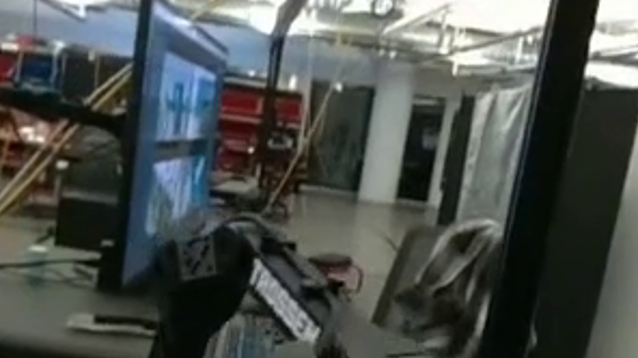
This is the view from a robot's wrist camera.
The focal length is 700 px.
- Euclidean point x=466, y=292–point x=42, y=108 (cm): 124
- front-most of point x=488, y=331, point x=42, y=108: point x=488, y=331
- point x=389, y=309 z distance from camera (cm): 208
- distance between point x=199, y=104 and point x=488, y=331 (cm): 84
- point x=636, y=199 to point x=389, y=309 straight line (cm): 234
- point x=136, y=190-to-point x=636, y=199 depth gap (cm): 288
